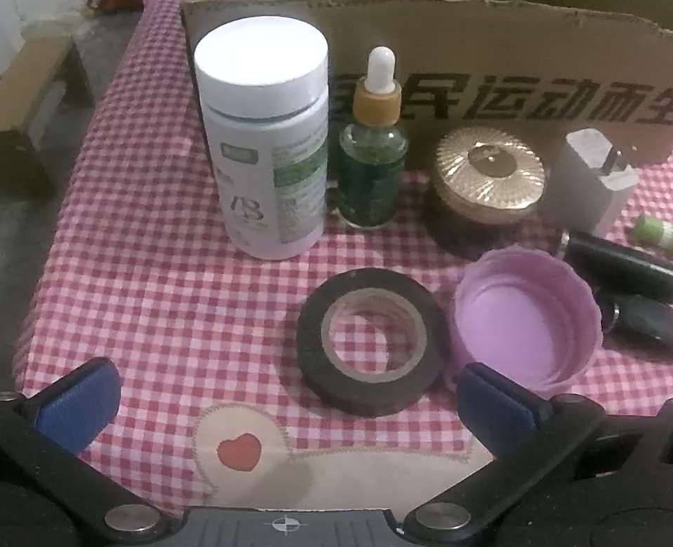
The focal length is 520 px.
How far from the camera would you say the point at (311, 534) is, in mm? Leave out the unit.
61
Q: distance between the point at (1, 333) and the point at (387, 0), in mm? Leave out the unit.
763
For the point at (545, 430) and the point at (1, 333), which is farther from the camera?
point at (1, 333)
camera to the point at (41, 251) distance pls
(in mm) Leave out the unit.
772
Say which is more distant from the camera: the point at (655, 312) or the point at (387, 0).
point at (655, 312)
What's the distance from my viewpoint to the point at (539, 503), in mm? Leave out the unit.
66
Say how far the point at (539, 503) is from the point at (41, 251). (in mm) Leave out the unit.
877
